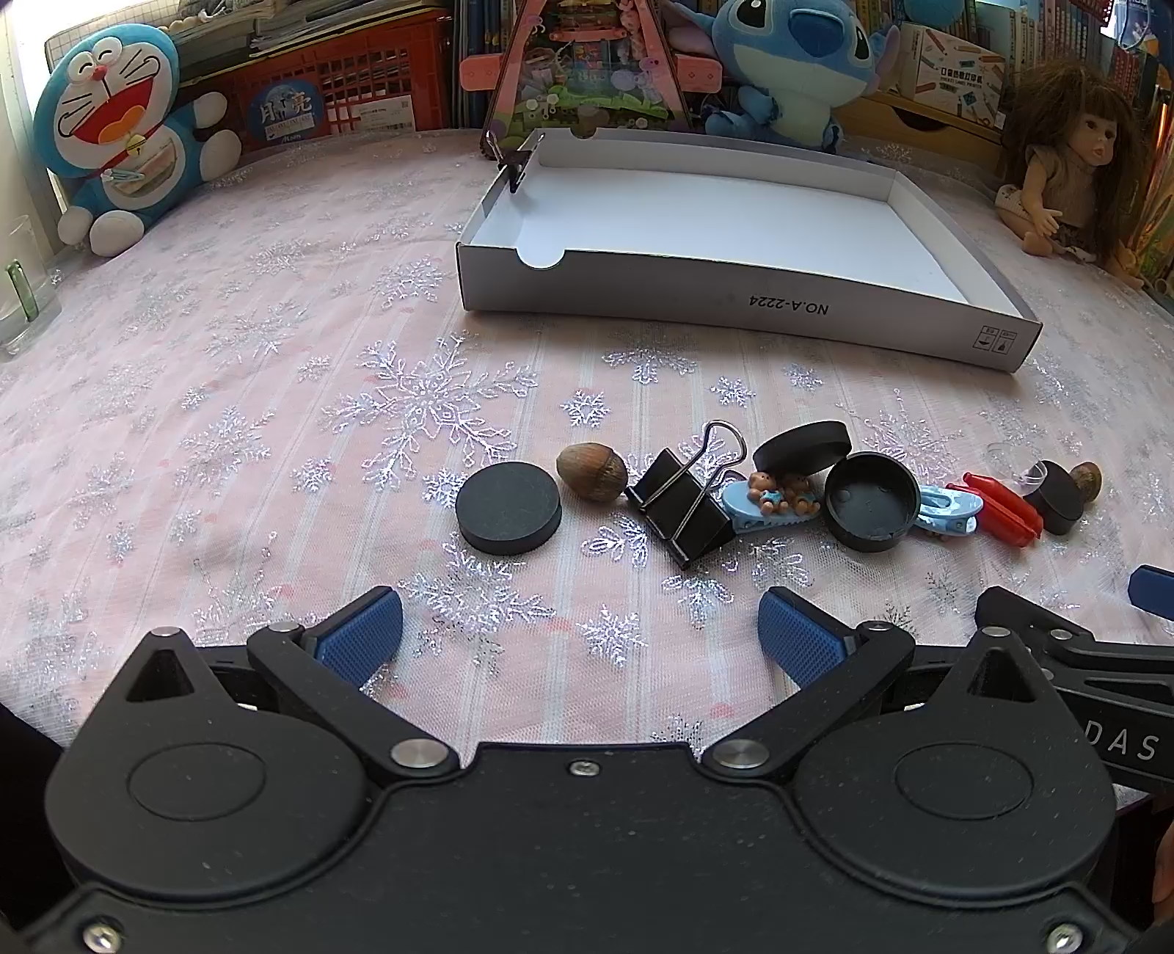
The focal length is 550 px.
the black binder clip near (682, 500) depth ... 6.6 in
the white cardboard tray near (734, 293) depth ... 8.9 in
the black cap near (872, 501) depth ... 6.5 in
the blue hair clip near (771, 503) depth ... 6.4 in
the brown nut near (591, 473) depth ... 6.8 in
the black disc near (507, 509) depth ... 6.7 in
